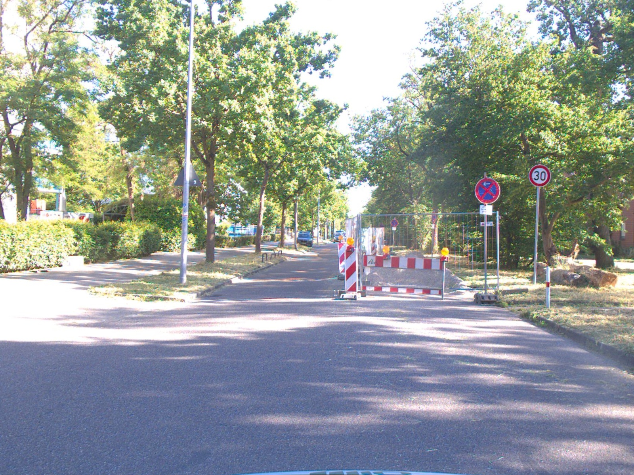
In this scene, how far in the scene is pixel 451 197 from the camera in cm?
3000

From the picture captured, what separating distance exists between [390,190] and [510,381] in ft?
205

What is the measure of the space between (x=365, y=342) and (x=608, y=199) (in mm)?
17725

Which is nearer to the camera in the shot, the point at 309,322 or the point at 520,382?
the point at 520,382

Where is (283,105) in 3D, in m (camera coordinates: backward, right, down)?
(-25.02, -1.32, -4.91)

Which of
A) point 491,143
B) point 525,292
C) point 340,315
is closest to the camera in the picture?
point 340,315

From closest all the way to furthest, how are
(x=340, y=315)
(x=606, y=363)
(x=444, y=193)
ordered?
(x=606, y=363), (x=340, y=315), (x=444, y=193)

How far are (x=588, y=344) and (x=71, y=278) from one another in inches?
588

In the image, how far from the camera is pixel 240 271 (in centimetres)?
2401

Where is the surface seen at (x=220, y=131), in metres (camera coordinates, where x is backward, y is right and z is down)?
(-24.38, -3.65, -3.86)

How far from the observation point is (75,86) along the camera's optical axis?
92.4 feet

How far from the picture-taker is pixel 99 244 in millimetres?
25928

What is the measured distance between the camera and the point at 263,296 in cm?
1649

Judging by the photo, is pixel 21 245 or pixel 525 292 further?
pixel 21 245

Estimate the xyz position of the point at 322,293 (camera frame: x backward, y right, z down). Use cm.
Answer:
(-1690, 14, 141)

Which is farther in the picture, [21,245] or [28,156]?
[28,156]

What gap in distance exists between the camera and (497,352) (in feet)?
28.3

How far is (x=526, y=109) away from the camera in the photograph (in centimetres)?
2383

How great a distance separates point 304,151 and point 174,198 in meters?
10.9

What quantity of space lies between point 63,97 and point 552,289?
21.3m

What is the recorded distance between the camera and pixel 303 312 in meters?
12.7

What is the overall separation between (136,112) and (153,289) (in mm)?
11278

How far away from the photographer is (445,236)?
161 feet
